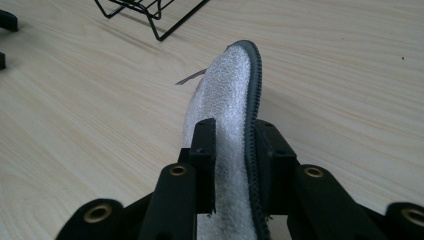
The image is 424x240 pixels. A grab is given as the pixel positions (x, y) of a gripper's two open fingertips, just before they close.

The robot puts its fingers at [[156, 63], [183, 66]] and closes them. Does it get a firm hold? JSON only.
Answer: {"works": false, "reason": "misses"}

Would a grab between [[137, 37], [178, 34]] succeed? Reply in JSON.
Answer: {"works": true}

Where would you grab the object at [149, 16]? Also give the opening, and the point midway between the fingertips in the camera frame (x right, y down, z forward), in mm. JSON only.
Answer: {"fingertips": [[145, 35], [170, 34]], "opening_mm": 31, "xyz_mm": [-63, -99, 252]}

